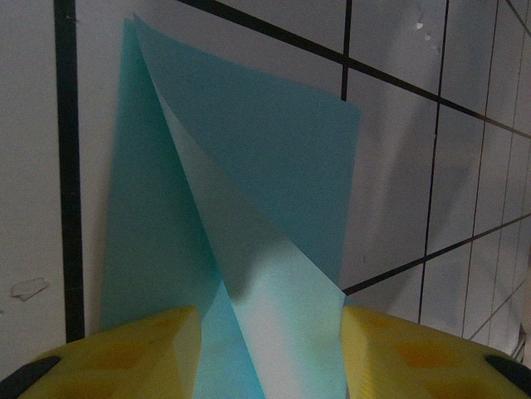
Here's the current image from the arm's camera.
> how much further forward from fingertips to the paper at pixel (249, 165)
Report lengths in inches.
1.2 in
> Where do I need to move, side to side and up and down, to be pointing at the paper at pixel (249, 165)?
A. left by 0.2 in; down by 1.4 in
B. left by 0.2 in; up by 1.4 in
B
